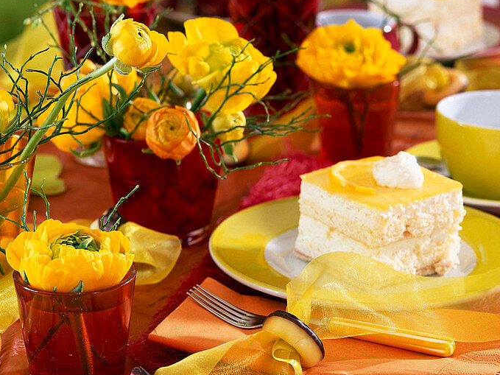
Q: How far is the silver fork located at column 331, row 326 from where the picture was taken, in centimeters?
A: Approx. 76.1 cm.
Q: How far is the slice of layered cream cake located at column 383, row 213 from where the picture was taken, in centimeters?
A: Approx. 80.2 cm.
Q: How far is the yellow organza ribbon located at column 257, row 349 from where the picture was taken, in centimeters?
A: Approx. 73.9 cm.
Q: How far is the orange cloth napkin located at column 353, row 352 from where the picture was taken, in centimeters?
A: Approx. 75.6 cm.
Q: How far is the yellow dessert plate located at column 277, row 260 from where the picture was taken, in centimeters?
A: Approx. 84.3 cm.
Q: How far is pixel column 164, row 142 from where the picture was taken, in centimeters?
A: Approx. 83.0 cm.
